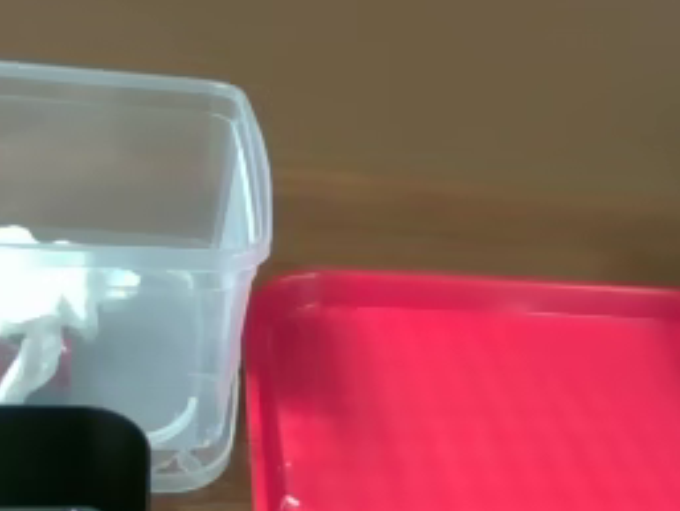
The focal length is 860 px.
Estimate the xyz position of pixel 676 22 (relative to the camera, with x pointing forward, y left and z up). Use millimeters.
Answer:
(604, -239, 165)

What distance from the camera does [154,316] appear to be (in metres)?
0.304

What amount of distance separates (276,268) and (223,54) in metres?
0.168

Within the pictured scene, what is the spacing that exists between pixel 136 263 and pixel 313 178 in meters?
0.333

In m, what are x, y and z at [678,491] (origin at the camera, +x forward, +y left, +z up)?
(0.372, -0.149, -0.104)

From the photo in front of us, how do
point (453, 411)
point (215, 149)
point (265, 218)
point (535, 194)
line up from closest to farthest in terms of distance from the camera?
point (265, 218), point (453, 411), point (215, 149), point (535, 194)

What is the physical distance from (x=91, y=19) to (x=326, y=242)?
208 millimetres

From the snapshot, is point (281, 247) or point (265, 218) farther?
point (281, 247)

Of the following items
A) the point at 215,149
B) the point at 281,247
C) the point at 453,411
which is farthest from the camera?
the point at 281,247

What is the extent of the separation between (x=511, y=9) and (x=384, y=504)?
1.228 feet

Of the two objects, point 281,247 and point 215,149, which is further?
point 281,247

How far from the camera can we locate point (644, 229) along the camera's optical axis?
62.2 centimetres

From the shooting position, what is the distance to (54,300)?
0.978ft

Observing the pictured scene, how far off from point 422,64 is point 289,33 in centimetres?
9.4

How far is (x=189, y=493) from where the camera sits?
13.18 inches

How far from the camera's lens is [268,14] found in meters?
0.565

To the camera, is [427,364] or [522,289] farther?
[522,289]

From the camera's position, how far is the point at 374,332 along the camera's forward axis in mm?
447

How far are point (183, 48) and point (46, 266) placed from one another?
31.7 centimetres

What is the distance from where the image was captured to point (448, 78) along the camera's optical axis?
60.3 centimetres

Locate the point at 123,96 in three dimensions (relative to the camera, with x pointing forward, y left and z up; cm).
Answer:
(43.2, 10.8, 7.9)

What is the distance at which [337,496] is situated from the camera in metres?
0.342

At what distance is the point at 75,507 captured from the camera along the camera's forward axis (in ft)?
1.037
